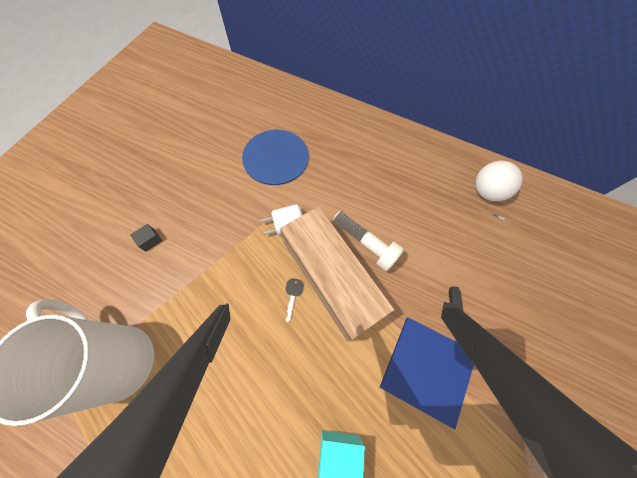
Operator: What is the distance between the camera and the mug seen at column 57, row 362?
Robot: About 30.3 cm from the camera.
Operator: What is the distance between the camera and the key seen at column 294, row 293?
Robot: About 37.0 cm from the camera.
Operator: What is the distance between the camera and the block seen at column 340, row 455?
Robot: About 27.5 cm from the camera.
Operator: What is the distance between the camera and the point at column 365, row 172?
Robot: About 44.5 cm from the camera.
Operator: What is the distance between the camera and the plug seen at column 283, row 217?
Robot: About 38.7 cm from the camera.
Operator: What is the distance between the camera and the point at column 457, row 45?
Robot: About 54.1 cm from the camera.
